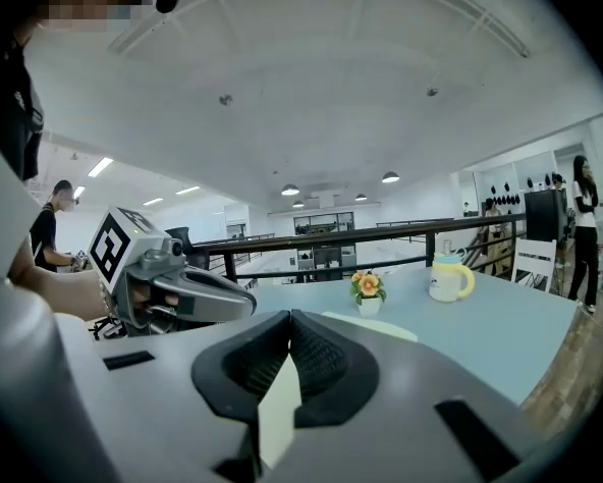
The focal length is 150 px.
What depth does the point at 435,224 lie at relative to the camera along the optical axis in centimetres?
87.6

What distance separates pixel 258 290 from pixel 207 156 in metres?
3.068

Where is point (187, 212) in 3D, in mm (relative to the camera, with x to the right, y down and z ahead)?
(-4248, -1062, 4867)

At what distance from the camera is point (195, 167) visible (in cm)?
235.7

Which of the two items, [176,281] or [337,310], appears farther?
[337,310]

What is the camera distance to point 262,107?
2.010m

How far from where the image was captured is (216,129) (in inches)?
87.14

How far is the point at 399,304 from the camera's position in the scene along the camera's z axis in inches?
19.58

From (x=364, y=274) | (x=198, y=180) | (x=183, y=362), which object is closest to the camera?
(x=183, y=362)

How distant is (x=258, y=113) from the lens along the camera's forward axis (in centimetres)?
213.5

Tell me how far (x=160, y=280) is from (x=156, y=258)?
0.096 ft

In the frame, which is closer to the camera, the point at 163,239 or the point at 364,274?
the point at 163,239

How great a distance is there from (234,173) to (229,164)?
0.368 meters

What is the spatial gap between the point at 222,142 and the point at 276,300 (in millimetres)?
3384

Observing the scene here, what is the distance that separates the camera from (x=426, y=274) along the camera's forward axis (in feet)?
2.310

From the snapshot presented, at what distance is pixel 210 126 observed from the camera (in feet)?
6.808

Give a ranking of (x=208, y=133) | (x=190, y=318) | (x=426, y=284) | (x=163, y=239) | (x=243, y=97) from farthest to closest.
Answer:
(x=208, y=133)
(x=243, y=97)
(x=426, y=284)
(x=163, y=239)
(x=190, y=318)

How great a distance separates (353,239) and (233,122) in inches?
115.38

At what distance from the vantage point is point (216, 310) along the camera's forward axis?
128mm

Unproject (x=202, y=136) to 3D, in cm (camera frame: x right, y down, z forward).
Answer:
(-177.8, -189.6, 210.7)

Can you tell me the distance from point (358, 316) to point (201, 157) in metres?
3.385

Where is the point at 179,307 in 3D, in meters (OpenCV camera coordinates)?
(-0.112, 0.062, 0.113)
